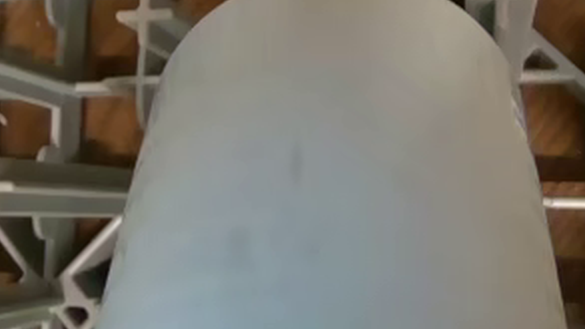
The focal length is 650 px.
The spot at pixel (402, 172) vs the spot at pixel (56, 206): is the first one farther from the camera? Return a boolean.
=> false
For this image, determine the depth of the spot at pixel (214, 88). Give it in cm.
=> 9.4 cm
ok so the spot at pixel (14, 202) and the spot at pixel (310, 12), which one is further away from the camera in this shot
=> the spot at pixel (14, 202)
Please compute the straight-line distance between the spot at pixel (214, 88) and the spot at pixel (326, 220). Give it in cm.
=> 2.9 cm
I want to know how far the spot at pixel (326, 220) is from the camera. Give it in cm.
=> 7.7 cm
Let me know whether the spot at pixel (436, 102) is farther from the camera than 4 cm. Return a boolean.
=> true
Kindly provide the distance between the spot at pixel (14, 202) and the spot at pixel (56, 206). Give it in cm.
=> 1.4 cm
